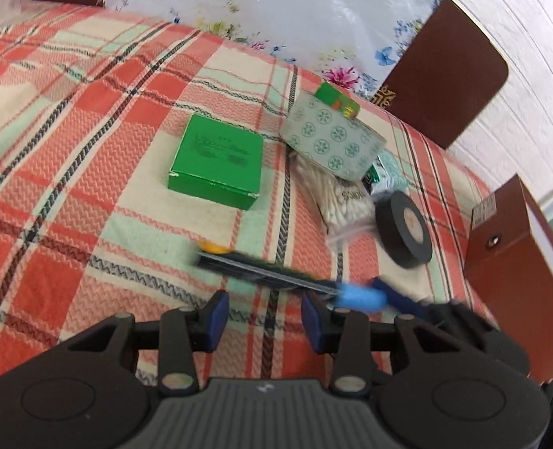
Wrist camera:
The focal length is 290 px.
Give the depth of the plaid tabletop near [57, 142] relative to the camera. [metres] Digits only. 0.153
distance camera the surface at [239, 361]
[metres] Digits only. 0.138
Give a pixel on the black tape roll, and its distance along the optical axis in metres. [403, 228], 0.233 meters
